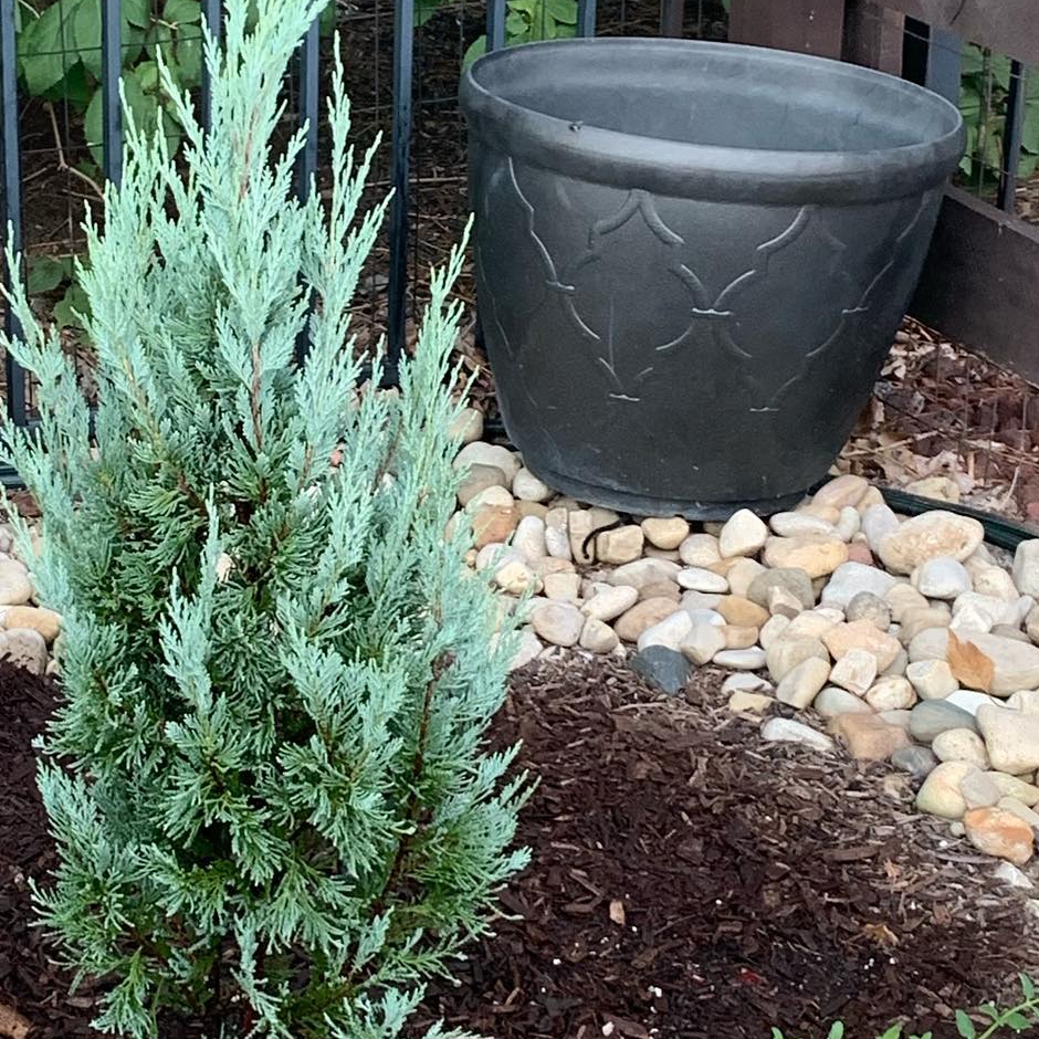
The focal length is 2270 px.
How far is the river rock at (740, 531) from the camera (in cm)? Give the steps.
Edge pixels: (719, 534), (769, 534)
Physical size ~ 8.9 cm
Size in pixels = 769 - 719 = 50 px
Distance = focal length * physical size / size in pixels = 2270 * 8.9 / 50 = 404.1 cm
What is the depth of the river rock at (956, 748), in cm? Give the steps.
Edge pixels: (931, 745), (987, 754)
Physical size ~ 8.6 cm
Size in pixels = sqrt((987 - 931)**2 + (754 - 745)**2) = 57 px
Distance = focal length * physical size / size in pixels = 2270 * 8.6 / 57 = 342.5 cm
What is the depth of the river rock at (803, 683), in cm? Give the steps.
Edge pixels: (823, 657), (788, 706)
Physical size ~ 9.6 cm
Size in pixels = sqrt((823 - 788)**2 + (706 - 657)**2) = 60 px
Distance = focal length * physical size / size in pixels = 2270 * 9.6 / 60 = 363.2 cm
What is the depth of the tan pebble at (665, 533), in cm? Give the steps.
Edge pixels: (640, 528), (691, 528)
Physical size ~ 9.0 cm
Size in pixels = 691 - 640 = 51 px
Distance = focal length * physical size / size in pixels = 2270 * 9.0 / 51 = 400.6 cm
